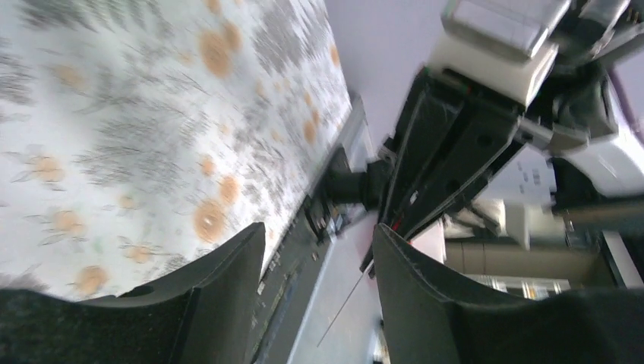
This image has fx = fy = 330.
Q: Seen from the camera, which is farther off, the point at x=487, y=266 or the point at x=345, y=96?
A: Farther: the point at x=487, y=266
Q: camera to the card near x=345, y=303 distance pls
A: 63.9 cm, roughly.
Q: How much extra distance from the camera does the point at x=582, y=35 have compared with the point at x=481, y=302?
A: I'd say 6.6 cm.
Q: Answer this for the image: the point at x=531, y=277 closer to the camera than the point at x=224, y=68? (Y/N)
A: N.
